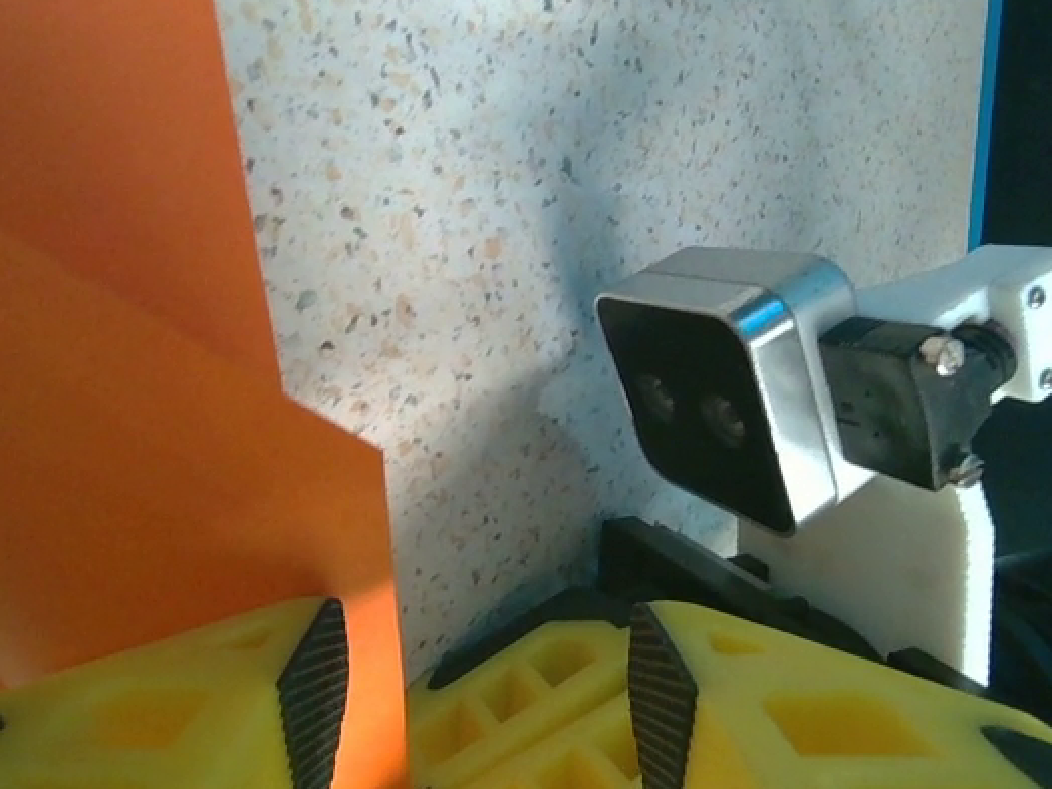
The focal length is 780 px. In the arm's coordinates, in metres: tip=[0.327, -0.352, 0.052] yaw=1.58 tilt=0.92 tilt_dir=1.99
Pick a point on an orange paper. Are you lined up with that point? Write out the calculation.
Orange paper: pixel (83, 472)
Going straight down, the gripper lands at: (397, 597)
Offset right in the picture ≈ -0.036 m
Offset up in the picture ≈ 0.024 m
Picture right, in the arm's axes = (cos(yaw), sin(yaw)) = (cos(1.58), sin(1.58)) = (-0.009, 1.000)
Picture up, in the arm's axes = (-sin(yaw), cos(yaw)) = (-1.000, -0.009)
Move = offset right × picture right + offset up × picture up = -0.036 × (-0.009, 1.000) + 0.024 × (-1.000, -0.009) = (-0.024, -0.036) m
Target = tip + move = (0.327, -0.352) + (-0.024, -0.036) = (0.303, -0.388) m
Length of the move = √((-0.024)² + (-0.036)²) = 0.043 m
Lined up (within 0.02 m)? 0.043 ≥ 0.02, so no
